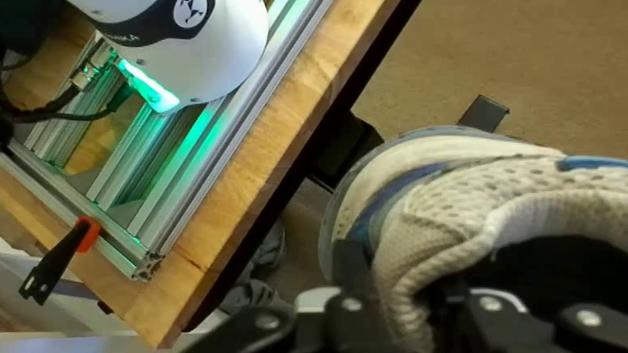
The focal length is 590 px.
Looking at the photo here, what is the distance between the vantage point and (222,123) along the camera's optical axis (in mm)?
598

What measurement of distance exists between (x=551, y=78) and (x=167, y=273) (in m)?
1.078

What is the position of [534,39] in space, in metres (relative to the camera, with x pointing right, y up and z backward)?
(0.507, 0.317, -1.419)

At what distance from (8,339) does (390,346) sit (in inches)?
30.95

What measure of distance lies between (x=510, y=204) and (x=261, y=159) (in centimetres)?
47.8

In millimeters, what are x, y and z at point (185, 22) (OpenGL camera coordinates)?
(-109, 129, -501)

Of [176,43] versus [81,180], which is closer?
[176,43]

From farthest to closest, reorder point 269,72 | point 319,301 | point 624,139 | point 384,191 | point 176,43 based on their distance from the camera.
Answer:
point 624,139, point 269,72, point 176,43, point 384,191, point 319,301

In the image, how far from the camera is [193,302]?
62.0cm

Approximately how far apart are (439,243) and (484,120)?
1246 millimetres

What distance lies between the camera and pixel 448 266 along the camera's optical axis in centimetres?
14.0

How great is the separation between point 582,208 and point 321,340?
0.240 ft

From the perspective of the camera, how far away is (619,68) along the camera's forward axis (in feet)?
4.363

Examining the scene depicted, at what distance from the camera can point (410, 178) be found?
16.5 centimetres

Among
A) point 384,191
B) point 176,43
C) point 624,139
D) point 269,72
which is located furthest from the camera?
point 624,139

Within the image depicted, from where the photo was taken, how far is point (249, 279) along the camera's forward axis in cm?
145.0

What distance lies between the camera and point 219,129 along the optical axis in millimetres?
597

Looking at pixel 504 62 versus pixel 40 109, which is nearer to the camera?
pixel 40 109

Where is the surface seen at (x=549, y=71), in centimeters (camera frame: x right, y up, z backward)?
(53.2, 23.7, -138.8)

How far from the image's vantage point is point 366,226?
165mm

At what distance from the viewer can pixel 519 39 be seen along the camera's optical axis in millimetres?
1433

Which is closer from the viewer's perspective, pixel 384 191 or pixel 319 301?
pixel 319 301

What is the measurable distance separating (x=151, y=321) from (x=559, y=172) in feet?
1.789
